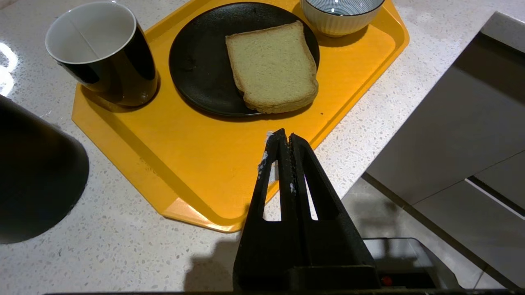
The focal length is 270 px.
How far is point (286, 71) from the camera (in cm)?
33.3
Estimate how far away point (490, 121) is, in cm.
57.2
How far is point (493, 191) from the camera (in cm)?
69.6
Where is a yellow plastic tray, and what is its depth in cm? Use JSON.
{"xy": [186, 154], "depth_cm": 31.8}
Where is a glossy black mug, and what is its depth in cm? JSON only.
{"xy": [97, 46], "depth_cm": 31.5}
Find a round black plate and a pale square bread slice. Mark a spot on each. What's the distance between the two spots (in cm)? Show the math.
Round black plate: at (199, 60), depth ≈ 36.7 cm
Pale square bread slice: at (272, 62), depth ≈ 34.5 cm
Gap across the image ≈ 9.9 cm
Depth gap = 36.7 − 34.5 = 2.2 cm
Distance = √(gap across the image² + depth gap²) = √(9.9² + 2.2²) = 10.1 cm
